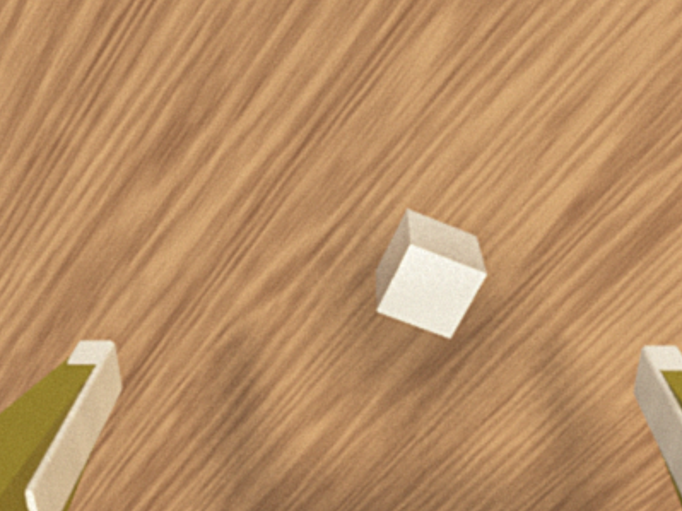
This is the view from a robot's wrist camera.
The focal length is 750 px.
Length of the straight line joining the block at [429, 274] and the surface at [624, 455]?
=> 13.3 centimeters
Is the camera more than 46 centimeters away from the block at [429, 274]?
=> no
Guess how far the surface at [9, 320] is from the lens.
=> 28.4 centimeters
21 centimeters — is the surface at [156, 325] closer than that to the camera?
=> no
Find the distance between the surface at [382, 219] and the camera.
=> 25.9 centimeters
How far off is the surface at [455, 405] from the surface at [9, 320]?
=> 17.0 centimeters
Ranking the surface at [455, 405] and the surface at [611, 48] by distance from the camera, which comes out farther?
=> the surface at [455, 405]
